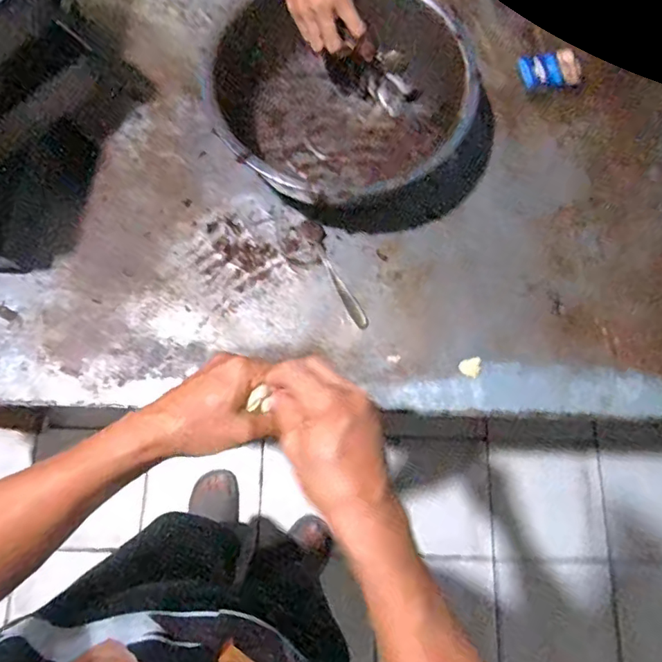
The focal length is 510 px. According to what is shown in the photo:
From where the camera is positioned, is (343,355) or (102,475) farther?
(343,355)

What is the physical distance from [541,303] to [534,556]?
93.7cm

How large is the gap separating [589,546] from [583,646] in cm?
22.9

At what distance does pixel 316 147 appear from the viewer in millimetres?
759

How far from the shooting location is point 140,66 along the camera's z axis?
2.440 ft

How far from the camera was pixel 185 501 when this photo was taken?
124.8 cm

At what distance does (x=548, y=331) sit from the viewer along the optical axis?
69.3 cm

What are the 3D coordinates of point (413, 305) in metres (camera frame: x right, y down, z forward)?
(0.112, -0.035, 0.698)

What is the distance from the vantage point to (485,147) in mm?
737

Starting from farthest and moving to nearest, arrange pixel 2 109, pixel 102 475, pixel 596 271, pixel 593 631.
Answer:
pixel 593 631 → pixel 596 271 → pixel 2 109 → pixel 102 475

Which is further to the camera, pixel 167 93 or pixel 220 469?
pixel 220 469

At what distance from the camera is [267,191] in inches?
28.57

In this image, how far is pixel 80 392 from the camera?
2.177 feet

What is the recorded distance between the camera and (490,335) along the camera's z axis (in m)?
0.694

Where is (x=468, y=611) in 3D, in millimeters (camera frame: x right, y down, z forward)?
(332, 677, 1242)

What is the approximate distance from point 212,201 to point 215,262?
9.0cm

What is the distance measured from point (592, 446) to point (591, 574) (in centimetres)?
31.2

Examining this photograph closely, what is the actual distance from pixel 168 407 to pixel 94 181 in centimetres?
49.0

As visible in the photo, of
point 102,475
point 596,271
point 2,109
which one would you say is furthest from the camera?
point 596,271

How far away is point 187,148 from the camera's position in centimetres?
74.7

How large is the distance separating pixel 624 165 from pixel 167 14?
2.416 ft

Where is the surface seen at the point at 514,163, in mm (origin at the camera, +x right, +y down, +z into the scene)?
(273, -248, 762)

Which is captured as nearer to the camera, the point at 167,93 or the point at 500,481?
the point at 167,93
